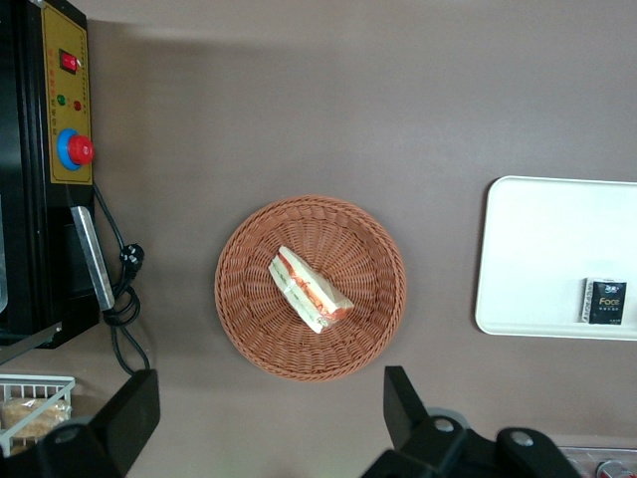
Find the round reddish-brown basket. Give the pixel, then the depth in cm. If something is missing from the image, reply 'NOT_FOUND'. -> x=250, y=319, 63.2 centimetres
Tell me the distance from the viewpoint to the red button seen at x=75, y=149. Give it in cm. Tell me briefly. If something is missing from the image, reply 'NOT_FOUND'. -> I'd estimate 53.5 centimetres.
Any small black packet in view? -> Yes
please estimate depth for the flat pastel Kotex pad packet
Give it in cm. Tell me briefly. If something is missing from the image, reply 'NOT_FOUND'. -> NOT_FOUND
I'd like the distance from the camera to point x=137, y=61. Give it in cm. Tell me briefly. -> I'd say 59.7 centimetres.
